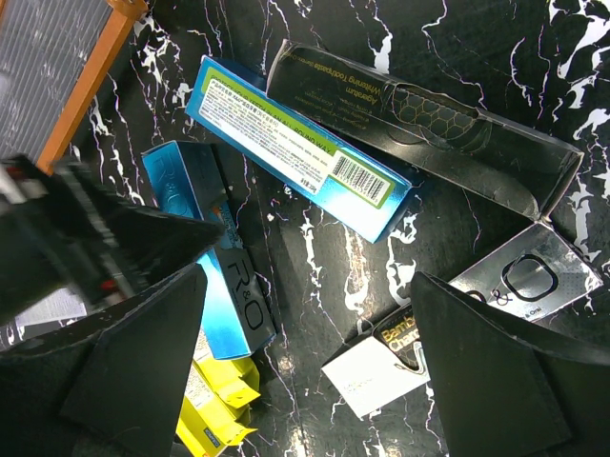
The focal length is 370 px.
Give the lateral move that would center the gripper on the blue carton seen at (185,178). Left by 9.7 centimetres
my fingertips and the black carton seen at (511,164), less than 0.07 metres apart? Nope
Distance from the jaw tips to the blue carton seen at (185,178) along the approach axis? 14.5 centimetres
